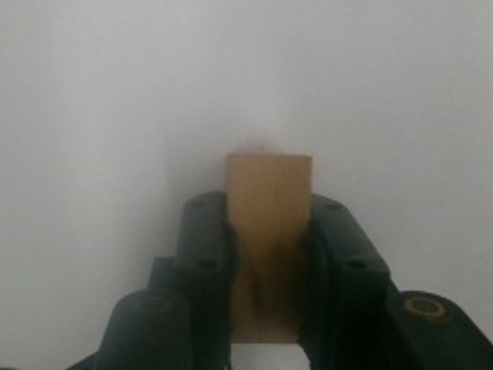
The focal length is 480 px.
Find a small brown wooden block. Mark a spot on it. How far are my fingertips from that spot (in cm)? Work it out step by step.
Where the fingertips would meet: pixel (259, 248), depth ≈ 11.2 cm
Small brown wooden block: pixel (269, 179), depth ≈ 8.7 cm
Forward = object depth - fingertip depth = 8.7 - 11.2 = -2.5 cm
Right of the fingertips ≈ 0.0 cm
Down from the fingertips ≈ -1.4 cm
Straight-line distance = sqrt(forward^2 + right^2 + down^2) = sqrt((-2.5)^2 + 0.0^2 + (-1.4)^2) = 2.9 cm
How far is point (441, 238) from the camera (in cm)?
11.3
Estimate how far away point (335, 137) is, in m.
0.108
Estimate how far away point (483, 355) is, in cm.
6.2
